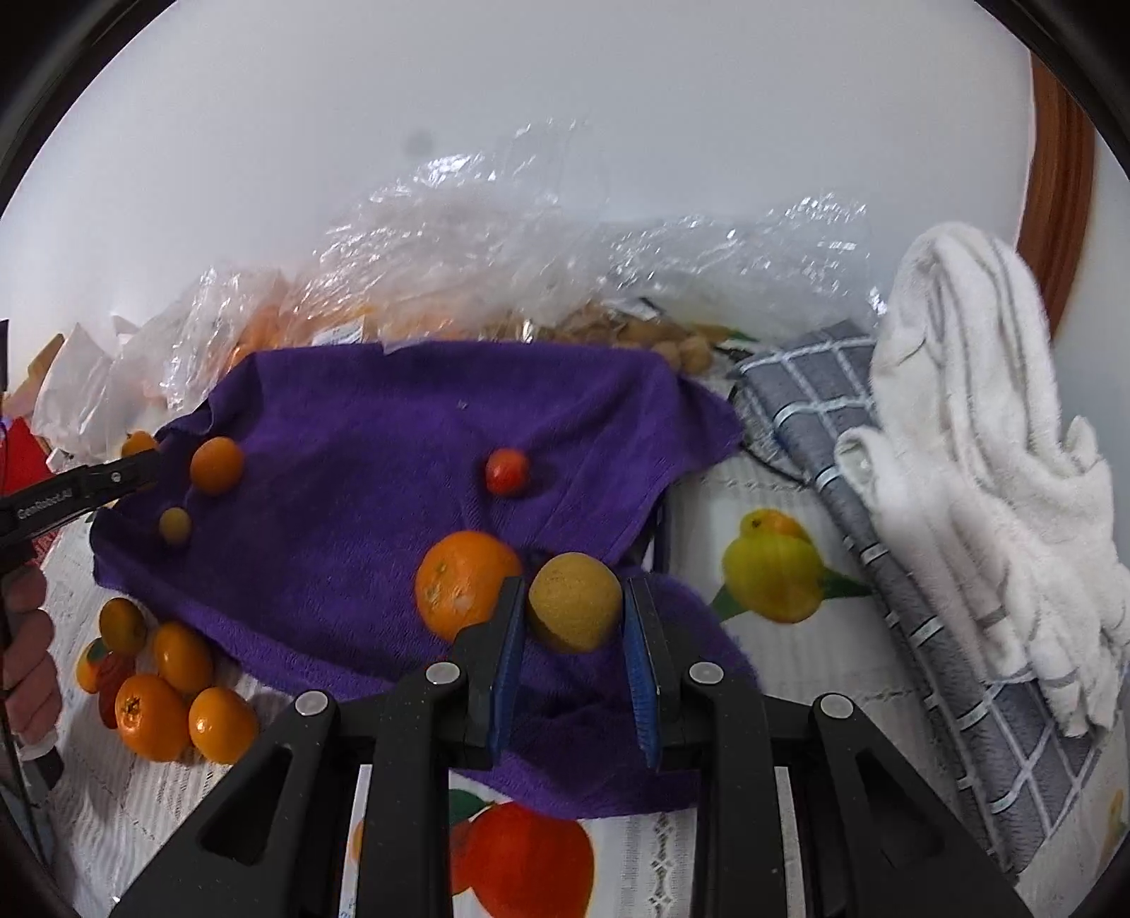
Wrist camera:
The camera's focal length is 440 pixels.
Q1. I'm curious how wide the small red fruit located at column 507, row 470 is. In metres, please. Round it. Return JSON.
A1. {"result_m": 0.02}

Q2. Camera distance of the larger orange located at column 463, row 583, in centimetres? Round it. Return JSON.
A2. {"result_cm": 14}

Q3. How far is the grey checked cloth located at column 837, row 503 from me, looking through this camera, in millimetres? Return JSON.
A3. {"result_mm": 171}

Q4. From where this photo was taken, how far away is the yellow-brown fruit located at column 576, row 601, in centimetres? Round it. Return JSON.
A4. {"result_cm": 11}

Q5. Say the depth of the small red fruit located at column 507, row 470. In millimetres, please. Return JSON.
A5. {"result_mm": 195}

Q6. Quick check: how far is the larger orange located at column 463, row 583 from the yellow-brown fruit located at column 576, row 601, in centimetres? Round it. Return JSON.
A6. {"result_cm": 5}

